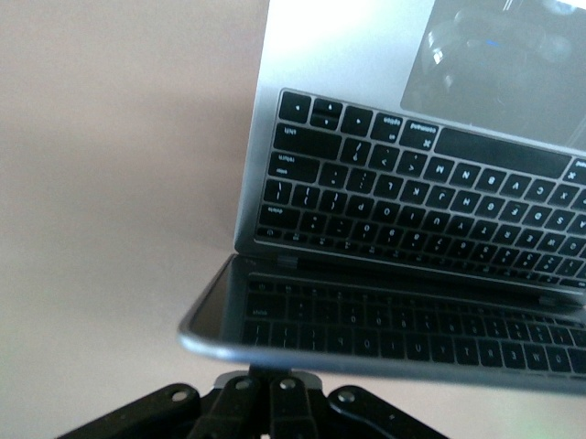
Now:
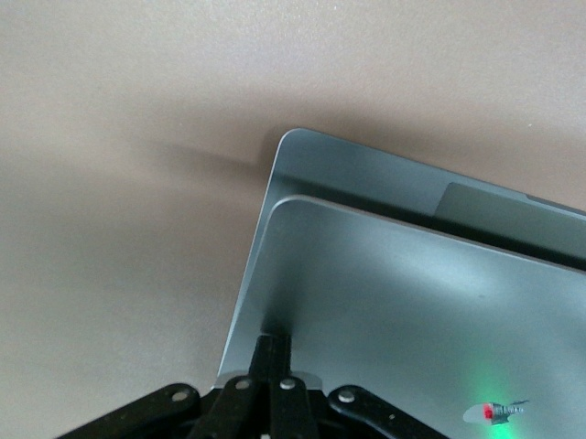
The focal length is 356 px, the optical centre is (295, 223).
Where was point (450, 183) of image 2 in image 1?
out of view
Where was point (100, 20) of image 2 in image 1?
out of view
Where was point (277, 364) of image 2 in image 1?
on the gripper
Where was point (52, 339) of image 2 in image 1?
[84, 160]
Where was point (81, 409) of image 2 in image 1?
[117, 240]
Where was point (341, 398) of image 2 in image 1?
on the gripper
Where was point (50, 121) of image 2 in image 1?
out of view
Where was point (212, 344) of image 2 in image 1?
[234, 156]
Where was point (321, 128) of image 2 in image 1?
out of view
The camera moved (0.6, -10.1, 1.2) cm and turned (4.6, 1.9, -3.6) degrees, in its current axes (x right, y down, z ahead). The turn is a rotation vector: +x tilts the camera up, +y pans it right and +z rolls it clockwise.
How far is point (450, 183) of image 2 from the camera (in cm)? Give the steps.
Same point in image 1: out of view, so can't triangulate
Depth ≈ 17.2 cm
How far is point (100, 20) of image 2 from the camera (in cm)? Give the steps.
Same point in image 1: out of view, so can't triangulate
Depth ≈ 14.3 cm
